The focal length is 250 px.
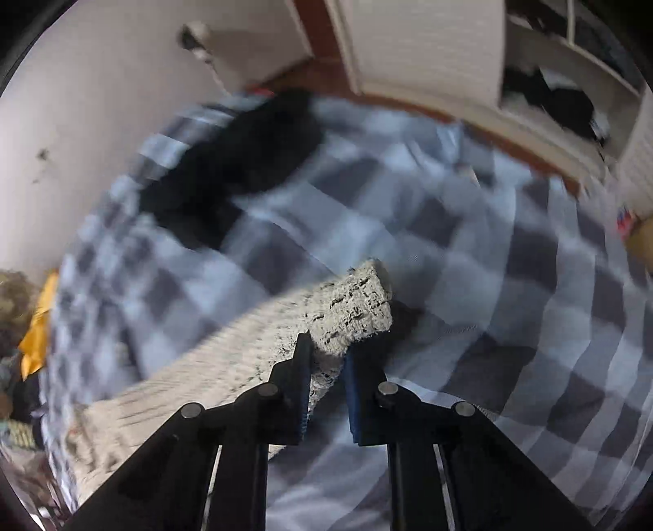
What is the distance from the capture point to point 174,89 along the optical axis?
1.16 m

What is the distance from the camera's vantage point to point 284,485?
197 mm

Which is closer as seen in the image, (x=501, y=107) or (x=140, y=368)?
(x=140, y=368)

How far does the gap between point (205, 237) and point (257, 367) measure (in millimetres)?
232

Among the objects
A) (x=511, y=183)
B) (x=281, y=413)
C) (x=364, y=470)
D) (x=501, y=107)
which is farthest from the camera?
(x=501, y=107)

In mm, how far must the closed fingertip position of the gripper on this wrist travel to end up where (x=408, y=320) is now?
136

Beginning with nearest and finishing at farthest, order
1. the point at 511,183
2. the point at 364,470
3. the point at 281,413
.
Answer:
the point at 281,413, the point at 364,470, the point at 511,183

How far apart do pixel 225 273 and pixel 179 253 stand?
12.6 centimetres

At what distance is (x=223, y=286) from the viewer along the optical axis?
322 mm

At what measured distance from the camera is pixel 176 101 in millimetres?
1233

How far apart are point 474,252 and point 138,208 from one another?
2.309 ft

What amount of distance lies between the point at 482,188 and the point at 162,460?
15.69 inches

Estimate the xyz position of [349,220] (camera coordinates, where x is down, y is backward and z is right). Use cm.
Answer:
(-6.9, -30.2, 2.8)

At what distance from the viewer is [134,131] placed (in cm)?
112.4

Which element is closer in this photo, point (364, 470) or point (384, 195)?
point (364, 470)

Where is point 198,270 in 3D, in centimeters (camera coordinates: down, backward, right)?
(-1.0, -34.7, -19.5)

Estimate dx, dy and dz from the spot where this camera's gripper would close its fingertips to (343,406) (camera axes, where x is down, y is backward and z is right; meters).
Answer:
(0.090, -0.094, 0.016)

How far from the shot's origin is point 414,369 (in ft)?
0.72

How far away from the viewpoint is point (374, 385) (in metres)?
0.08

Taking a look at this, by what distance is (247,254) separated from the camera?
32.7cm

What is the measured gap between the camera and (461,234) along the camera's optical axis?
26.4cm

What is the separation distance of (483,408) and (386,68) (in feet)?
5.26

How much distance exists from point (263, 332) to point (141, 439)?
0.802ft

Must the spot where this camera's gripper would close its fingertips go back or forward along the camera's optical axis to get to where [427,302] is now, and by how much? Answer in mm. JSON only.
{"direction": "forward", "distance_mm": 113}

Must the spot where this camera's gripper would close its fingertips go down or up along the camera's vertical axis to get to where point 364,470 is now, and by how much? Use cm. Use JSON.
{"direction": "down", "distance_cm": 15.2}

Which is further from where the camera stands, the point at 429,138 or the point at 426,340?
the point at 429,138

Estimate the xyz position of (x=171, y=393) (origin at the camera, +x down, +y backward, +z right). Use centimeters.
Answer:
(14.4, -24.4, -19.2)
